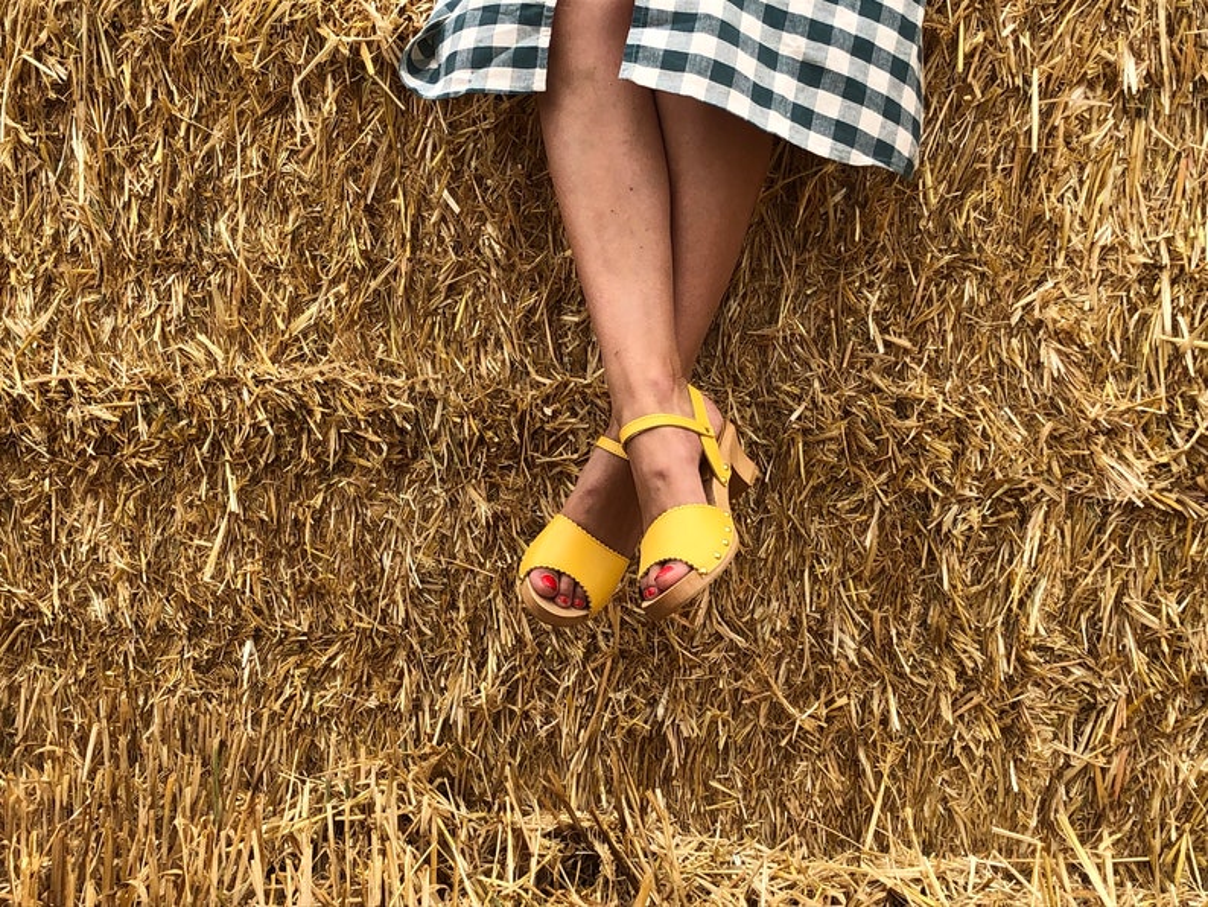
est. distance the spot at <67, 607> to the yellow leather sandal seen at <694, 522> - 71cm.
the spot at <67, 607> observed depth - 187cm.
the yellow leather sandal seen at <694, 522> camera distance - 158cm.
